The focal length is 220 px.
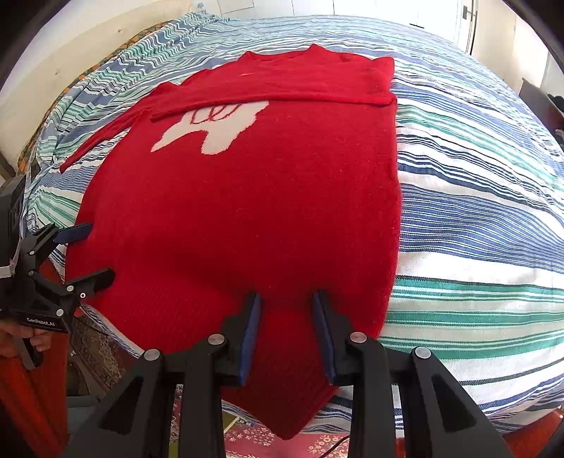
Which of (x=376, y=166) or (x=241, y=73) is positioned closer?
(x=376, y=166)

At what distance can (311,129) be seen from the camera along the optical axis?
0.507 feet

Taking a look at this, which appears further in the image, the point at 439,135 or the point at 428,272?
the point at 439,135

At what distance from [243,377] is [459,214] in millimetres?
154

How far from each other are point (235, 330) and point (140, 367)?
41 millimetres

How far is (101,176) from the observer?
0.634 feet

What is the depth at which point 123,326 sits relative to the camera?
0.111 meters

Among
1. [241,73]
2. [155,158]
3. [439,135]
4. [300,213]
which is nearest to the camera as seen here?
[300,213]

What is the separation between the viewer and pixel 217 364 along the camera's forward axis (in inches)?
2.54

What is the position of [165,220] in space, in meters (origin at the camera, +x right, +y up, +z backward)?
(-0.082, 0.015, -0.135)

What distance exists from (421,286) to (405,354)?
4.5cm

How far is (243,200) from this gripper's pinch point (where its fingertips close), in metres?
0.067

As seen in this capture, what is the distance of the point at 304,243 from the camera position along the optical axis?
0.112m

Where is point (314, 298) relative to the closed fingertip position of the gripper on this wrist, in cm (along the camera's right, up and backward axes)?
(1.4, 1.0, 3.0)

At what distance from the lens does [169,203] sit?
0.141 metres

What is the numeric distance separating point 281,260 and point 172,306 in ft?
0.230

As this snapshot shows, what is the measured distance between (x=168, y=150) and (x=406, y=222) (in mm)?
210

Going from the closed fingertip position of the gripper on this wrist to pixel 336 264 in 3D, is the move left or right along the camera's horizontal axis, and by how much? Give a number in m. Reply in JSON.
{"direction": "right", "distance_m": 0.025}

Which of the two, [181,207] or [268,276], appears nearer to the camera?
[268,276]

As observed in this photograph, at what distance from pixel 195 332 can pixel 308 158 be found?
0.129 metres

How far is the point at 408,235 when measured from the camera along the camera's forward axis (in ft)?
0.361

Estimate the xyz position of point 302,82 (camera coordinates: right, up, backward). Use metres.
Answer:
(0.024, 0.193, -0.210)

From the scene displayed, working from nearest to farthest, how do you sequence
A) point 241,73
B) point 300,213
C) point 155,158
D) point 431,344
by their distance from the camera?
point 431,344 → point 300,213 → point 155,158 → point 241,73

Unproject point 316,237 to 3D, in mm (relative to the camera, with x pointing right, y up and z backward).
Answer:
(17, 2, -113)

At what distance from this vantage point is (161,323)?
108 mm

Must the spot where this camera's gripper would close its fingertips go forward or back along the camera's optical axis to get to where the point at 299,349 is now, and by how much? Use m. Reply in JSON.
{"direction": "back", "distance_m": 0.035}

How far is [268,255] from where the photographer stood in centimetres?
11.3
